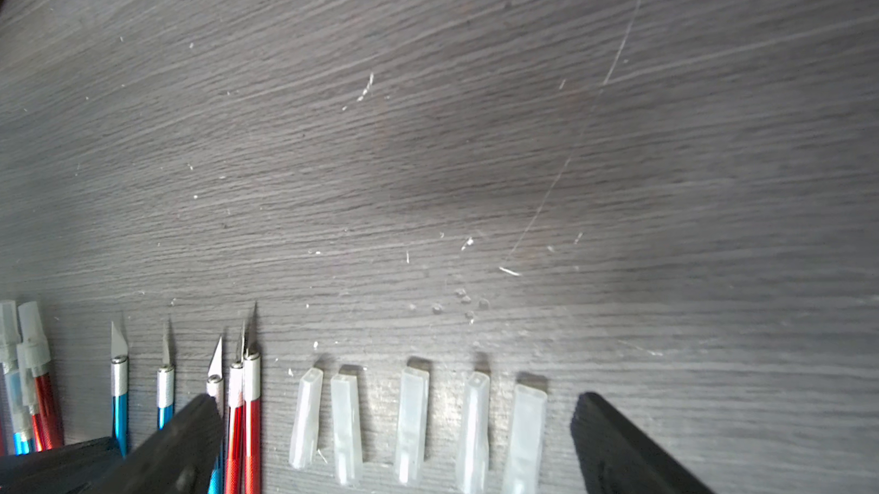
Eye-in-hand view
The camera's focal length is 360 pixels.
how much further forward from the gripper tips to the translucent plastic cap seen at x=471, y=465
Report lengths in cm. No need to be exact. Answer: 2
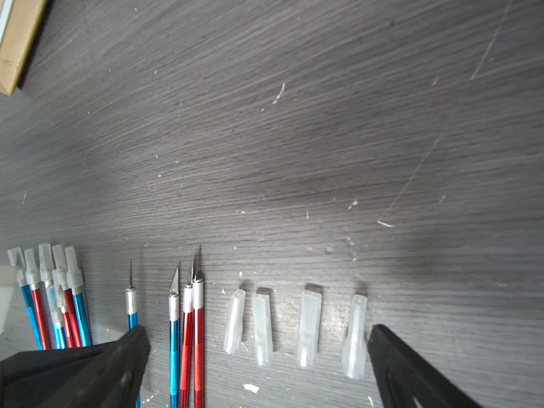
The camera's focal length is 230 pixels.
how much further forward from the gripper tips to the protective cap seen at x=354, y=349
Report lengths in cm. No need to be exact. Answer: 2
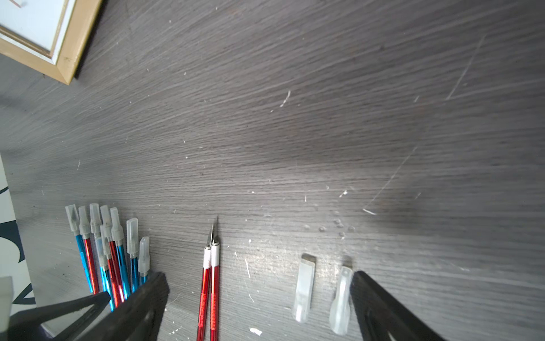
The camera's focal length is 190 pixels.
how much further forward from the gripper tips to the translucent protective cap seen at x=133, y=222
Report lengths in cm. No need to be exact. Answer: 13
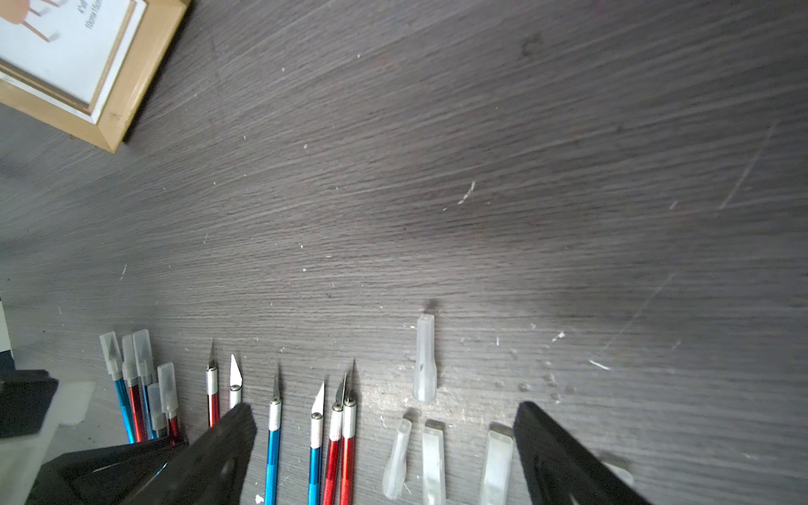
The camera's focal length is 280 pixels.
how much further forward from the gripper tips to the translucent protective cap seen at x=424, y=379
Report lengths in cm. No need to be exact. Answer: 4
